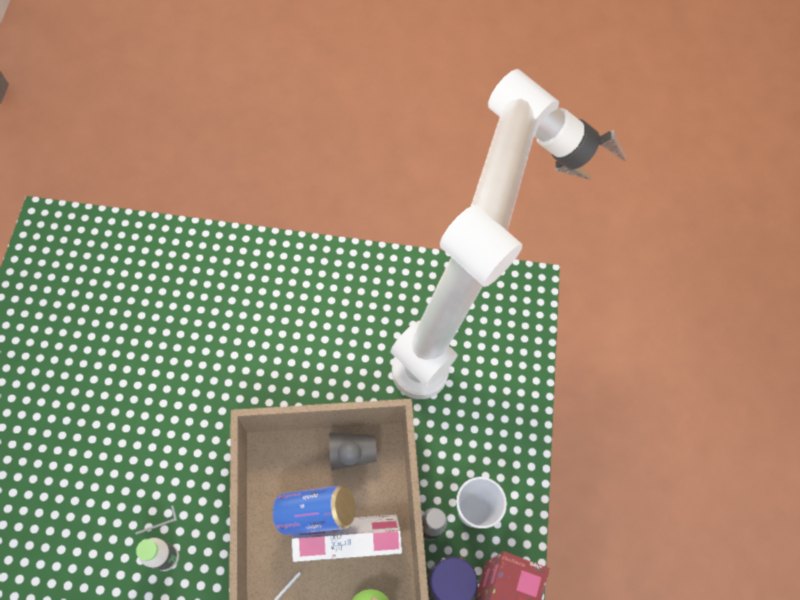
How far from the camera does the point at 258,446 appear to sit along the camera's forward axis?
4.555ft

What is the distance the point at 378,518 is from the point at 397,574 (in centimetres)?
9.8

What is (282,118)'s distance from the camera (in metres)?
2.491

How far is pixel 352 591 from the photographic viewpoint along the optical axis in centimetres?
130.1

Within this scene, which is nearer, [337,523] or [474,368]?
[337,523]

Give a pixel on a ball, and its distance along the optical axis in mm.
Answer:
(349, 453), 1292 mm

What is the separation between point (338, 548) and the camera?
4.071 feet

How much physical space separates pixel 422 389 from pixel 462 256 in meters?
0.395

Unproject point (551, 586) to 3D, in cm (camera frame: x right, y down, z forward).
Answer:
(38.3, 72.4, 197.6)

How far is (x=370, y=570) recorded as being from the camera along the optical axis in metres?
1.316

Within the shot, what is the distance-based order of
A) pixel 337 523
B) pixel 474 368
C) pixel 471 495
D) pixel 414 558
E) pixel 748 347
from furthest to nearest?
pixel 748 347 > pixel 474 368 > pixel 471 495 > pixel 414 558 > pixel 337 523

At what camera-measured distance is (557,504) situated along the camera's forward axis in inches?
80.97

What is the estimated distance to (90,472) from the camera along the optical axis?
136.1cm

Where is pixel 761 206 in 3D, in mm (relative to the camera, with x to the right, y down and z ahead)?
(1129, -292, 2444)

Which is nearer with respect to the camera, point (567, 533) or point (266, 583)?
point (266, 583)

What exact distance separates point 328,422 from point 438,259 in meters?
0.400

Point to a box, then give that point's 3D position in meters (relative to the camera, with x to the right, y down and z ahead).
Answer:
(350, 540), at (-0.079, 0.382, 1.242)

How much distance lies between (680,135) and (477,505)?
5.456 ft

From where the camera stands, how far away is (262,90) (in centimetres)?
253.0
